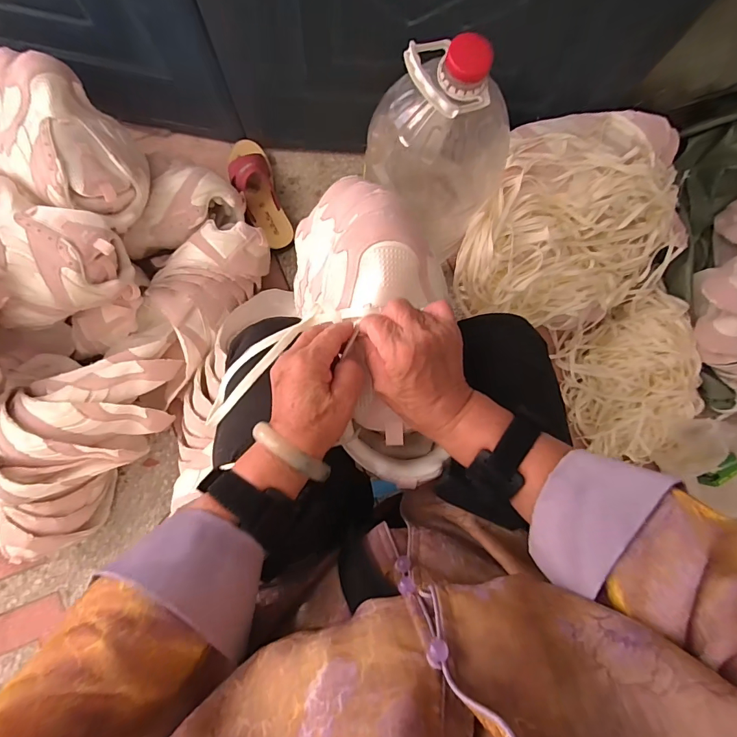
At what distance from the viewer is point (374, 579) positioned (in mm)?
293

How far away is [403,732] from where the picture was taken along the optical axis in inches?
6.52

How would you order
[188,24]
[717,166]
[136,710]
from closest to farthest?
[136,710], [188,24], [717,166]

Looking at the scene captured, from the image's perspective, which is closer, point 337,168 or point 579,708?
point 579,708

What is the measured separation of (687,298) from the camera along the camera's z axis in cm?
82.6

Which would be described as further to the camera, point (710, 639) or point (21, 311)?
point (21, 311)

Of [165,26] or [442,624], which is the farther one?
[165,26]

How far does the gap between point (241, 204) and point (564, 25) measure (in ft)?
1.847

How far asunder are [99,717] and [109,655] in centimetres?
2.8

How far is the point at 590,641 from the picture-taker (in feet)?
0.721

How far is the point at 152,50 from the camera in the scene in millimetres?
628

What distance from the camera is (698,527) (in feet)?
0.760

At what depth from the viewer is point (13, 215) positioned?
55.1 centimetres

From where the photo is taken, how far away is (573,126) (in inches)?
26.34

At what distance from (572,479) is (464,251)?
0.466 m

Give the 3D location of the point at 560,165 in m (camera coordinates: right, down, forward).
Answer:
(0.303, -0.320, 0.646)

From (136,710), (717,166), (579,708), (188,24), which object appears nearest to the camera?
(579,708)

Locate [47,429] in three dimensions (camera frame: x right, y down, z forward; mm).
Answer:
(-472, 89, 604)

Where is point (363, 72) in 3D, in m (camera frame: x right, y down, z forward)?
(-0.007, -0.446, 0.619)

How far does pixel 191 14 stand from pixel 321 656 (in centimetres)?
74.6

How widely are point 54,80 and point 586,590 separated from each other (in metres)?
0.840

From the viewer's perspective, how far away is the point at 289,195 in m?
0.851

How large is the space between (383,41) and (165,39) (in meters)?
0.322
